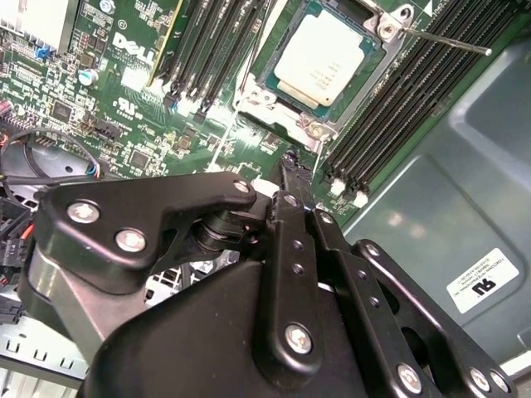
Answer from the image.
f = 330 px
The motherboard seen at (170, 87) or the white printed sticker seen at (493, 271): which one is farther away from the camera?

The motherboard

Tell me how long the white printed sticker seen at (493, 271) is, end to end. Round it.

3 centimeters

